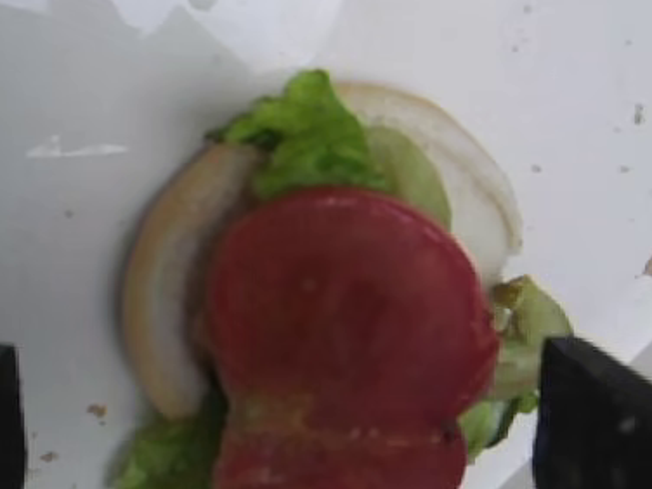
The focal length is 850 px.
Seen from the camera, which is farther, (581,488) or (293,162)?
(293,162)

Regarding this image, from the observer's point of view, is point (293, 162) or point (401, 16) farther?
point (401, 16)

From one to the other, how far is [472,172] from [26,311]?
0.096m

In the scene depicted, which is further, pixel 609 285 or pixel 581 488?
pixel 609 285

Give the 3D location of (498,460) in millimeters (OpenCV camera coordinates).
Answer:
(49, 62, 252)

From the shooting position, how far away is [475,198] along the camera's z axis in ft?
0.611

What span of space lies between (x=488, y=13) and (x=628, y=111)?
0.056 metres

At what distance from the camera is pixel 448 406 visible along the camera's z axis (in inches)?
6.22

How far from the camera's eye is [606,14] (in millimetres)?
205

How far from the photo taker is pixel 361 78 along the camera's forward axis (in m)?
0.179

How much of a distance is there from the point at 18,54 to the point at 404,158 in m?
0.075

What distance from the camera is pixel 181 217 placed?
15.9 centimetres

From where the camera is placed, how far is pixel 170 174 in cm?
16.7

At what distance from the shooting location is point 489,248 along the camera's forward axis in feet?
0.642

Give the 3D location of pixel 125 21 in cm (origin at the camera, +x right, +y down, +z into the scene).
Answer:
(-3.6, -4.0, 15.0)

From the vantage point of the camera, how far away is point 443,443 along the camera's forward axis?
16.0cm

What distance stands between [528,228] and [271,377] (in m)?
0.096
